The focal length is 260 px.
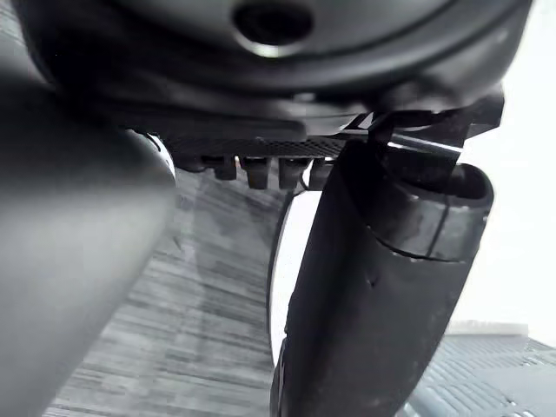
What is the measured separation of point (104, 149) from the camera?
0.227 ft

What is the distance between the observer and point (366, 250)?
52mm

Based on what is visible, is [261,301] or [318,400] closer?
[318,400]

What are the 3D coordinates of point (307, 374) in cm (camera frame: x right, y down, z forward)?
(0.5, 3.8, 6.6)

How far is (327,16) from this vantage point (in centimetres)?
3.7

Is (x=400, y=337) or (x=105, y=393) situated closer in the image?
(x=400, y=337)

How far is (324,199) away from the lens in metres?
0.066

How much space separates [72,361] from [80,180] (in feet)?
0.190

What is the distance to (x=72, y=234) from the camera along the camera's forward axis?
0.064m

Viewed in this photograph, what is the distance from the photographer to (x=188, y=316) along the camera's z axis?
2.334ft

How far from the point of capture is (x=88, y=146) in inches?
2.57

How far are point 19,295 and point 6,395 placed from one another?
2.9 centimetres

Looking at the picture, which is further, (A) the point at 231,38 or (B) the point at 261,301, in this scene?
(B) the point at 261,301

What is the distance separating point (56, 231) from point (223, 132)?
0.147 feet

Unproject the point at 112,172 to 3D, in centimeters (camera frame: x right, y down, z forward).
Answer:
(-4.8, -1.4, 7.1)

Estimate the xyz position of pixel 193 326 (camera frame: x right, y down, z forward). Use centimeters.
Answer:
(-26.2, 28.5, 72.0)

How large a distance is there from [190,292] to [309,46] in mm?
739

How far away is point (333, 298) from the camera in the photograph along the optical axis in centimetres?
5.8

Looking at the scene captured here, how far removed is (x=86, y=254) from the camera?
2.68 inches

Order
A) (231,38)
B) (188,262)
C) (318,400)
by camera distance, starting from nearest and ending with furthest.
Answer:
(231,38) → (318,400) → (188,262)

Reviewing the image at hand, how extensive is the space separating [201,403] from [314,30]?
38.39 inches

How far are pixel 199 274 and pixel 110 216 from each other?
66.1cm

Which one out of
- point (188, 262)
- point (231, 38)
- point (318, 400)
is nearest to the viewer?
point (231, 38)
